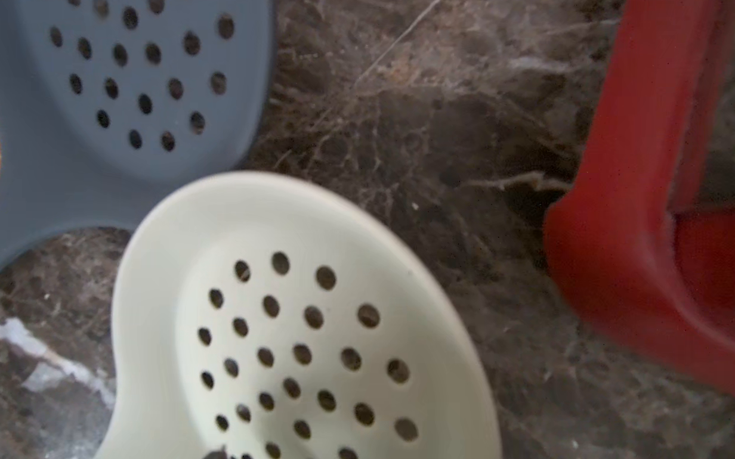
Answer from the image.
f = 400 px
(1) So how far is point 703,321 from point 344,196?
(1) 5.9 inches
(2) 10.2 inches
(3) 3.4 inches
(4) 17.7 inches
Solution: 3
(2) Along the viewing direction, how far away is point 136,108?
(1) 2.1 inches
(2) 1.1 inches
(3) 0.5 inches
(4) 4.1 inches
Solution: 4
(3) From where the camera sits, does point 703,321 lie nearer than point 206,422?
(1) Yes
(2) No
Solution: 1
